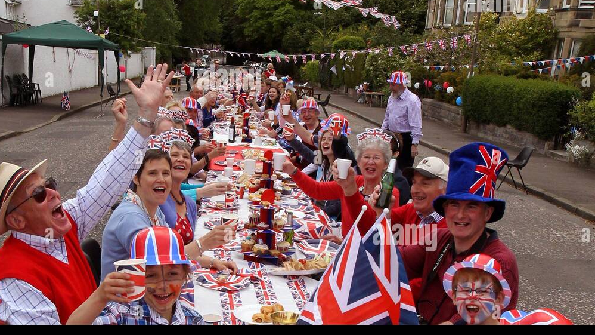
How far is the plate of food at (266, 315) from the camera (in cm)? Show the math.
Edges: (233, 313), (299, 313)
Actual size ≈ 36.6 cm
Size in the image = 299 - 233 = 66 px
Focal length ≈ 500 px
Distance from the camera = focal length × actual size / size in the image = 500 × 36.6 / 66 = 277.3 cm
